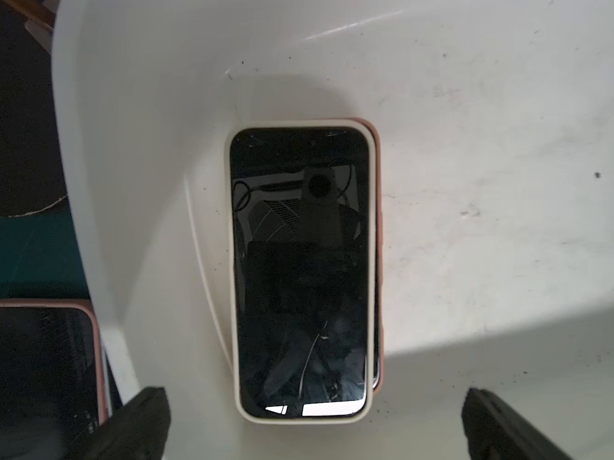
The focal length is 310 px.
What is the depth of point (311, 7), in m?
0.161
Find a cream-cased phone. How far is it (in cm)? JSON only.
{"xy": [299, 271], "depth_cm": 15.9}
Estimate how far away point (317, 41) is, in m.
0.179
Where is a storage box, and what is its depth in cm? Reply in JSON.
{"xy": [502, 180], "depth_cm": 19.1}
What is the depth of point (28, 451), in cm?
20.3
